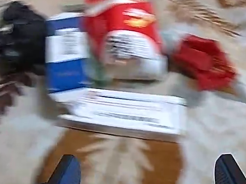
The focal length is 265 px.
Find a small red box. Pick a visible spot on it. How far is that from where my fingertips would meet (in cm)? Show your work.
Where the fingertips would meet: pixel (148, 159), depth: about 13.1 cm
Small red box: pixel (206, 62), depth: about 31.7 cm
Ahead = object depth - fingertip depth = 31.7 - 13.1 = 18.6 cm
Right of the fingertips: about 7.0 cm
Down from the fingertips: about -6.9 cm
Total distance = sqrt(ahead^2 + right^2 + down^2) = sqrt(18.6^2 + 7.0^2 + (-6.9)^2) = 21.0 cm
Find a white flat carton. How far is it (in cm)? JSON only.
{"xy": [126, 112], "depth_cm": 24.2}
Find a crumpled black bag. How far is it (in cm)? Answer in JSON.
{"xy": [13, 39], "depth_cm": 25.2}
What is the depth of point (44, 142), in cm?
21.4
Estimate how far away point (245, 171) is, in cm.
22.0
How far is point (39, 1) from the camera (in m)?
0.421
